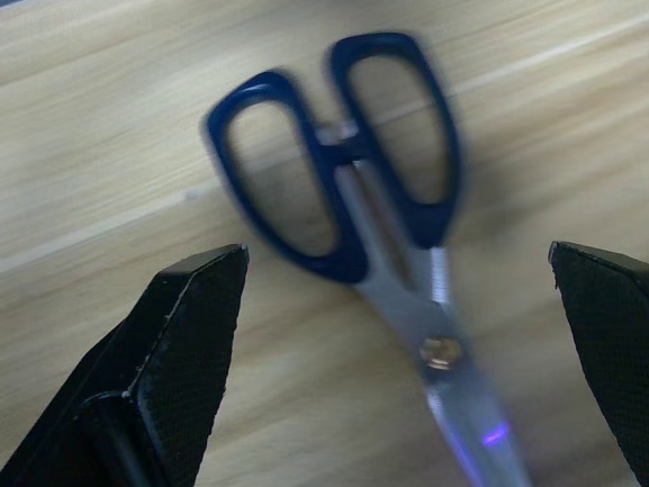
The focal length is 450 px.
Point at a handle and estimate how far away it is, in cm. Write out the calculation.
Location: (343, 264)
Endpoints: (249, 219), (342, 152)
Apparent size = sqrt((342 - 249)^2 + (219 - 152)^2) = 115 px
True size: about 3.7 cm
Depth = focal length * true size / apparent size = 450 * 3.7 / 115 = 14.5 cm
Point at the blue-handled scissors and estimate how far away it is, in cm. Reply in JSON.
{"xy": [351, 163], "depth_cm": 14.5}
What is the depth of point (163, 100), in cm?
15.3
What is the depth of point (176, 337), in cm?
6.7
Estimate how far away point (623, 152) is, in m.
0.149
